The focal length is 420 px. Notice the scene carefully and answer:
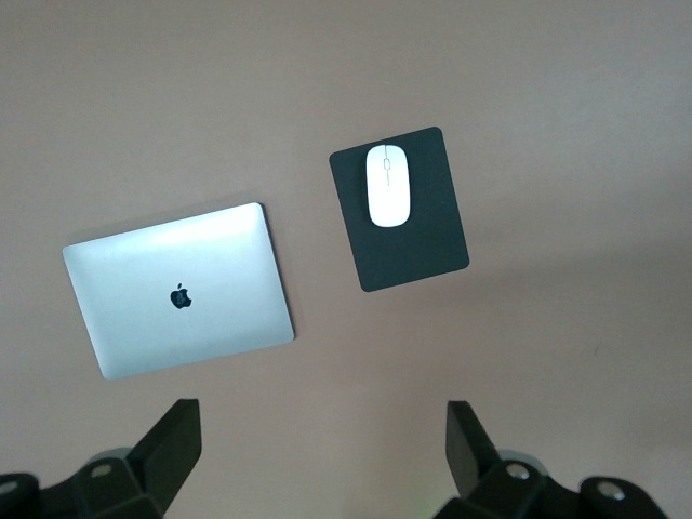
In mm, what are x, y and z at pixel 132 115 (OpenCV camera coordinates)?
(-308, -211, 590)

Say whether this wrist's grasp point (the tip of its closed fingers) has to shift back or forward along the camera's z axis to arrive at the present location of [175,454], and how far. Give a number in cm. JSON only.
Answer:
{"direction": "back", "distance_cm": 3.5}

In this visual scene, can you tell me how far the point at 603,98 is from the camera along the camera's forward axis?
0.584 meters

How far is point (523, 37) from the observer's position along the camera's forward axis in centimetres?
57.3

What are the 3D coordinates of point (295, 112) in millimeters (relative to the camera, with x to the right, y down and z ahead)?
(-76, -213, 589)

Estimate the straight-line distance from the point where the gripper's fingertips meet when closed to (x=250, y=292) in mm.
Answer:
474

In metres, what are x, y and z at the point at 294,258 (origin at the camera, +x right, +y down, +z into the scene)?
(-0.081, -0.008, 0.619)

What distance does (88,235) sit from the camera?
61.5 cm

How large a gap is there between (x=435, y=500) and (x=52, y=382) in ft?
2.087

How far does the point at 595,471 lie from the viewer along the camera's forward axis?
668 millimetres

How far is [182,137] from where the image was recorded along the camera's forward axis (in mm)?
594

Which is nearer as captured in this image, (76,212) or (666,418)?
(76,212)

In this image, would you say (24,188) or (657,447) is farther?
(657,447)

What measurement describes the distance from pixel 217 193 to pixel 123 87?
0.195 m

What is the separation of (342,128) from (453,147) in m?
0.160

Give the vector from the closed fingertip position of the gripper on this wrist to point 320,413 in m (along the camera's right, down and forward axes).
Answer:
(-0.035, 0.172, 0.491)

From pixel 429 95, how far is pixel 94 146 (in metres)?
0.483

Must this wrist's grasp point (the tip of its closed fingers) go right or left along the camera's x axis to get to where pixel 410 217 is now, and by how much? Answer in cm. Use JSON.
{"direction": "right", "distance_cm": 9.9}

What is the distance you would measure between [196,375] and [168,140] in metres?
0.354

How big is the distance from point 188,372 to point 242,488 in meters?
0.212

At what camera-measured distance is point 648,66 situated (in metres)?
0.578

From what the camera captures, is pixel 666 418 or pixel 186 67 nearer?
pixel 186 67

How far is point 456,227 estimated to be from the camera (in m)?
0.611

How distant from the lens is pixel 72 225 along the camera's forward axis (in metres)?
0.613

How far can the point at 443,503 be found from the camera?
2.224 ft
